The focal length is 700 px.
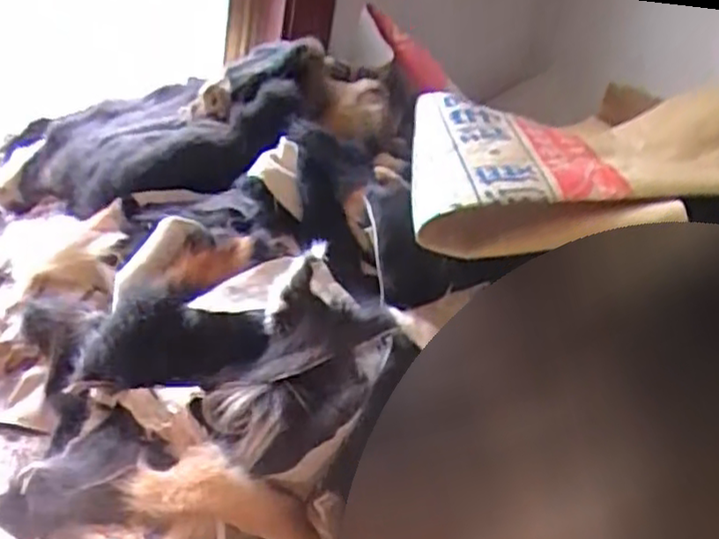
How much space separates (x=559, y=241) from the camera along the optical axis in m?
0.604

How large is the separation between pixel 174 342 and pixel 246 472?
0.129 metres

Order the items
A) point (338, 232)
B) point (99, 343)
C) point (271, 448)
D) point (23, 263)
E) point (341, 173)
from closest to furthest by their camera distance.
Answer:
point (271, 448) → point (99, 343) → point (341, 173) → point (338, 232) → point (23, 263)

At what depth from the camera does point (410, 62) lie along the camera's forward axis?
0.914m

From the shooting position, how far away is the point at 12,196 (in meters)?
0.933

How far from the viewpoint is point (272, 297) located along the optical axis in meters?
0.562

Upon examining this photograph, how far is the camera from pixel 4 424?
0.587m

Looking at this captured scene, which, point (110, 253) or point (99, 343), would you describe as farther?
point (110, 253)

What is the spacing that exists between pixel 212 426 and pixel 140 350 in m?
0.098

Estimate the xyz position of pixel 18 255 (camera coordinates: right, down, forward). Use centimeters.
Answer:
(-39.0, -1.6, 79.6)

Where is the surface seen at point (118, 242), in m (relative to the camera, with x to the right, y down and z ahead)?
(-0.243, -0.027, 0.701)

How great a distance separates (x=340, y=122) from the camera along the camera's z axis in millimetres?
790

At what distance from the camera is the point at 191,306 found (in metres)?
0.561

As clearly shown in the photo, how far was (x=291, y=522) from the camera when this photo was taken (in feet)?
1.706

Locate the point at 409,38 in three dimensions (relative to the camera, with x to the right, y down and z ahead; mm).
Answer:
(61, -284, 857)

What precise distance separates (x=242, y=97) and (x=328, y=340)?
1.413 feet

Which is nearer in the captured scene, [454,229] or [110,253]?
[454,229]

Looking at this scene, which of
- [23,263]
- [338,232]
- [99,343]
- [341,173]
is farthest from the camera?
[23,263]

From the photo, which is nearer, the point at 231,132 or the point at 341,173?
the point at 341,173

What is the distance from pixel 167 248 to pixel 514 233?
0.299m

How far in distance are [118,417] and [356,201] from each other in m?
0.282

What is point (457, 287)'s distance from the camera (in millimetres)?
619

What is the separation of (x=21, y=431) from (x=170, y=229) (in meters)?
0.210
